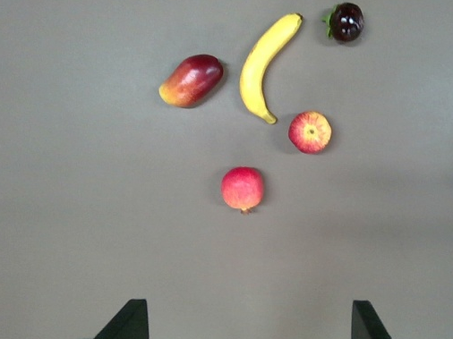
In OpenGL-style texture coordinates with v = 0 at the bottom of the image, which has the greater v, the dark round fruit at <346, 20> or the red-and-yellow apple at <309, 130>? The dark round fruit
To hold on to the dark round fruit at <346, 20> for as long as possible while panning, which way should the camera go, right or left? Right
If the arm reached for the image centre instead of the red-and-yellow apple, which way would it be off from the red-and-yellow apple, left or right? Left
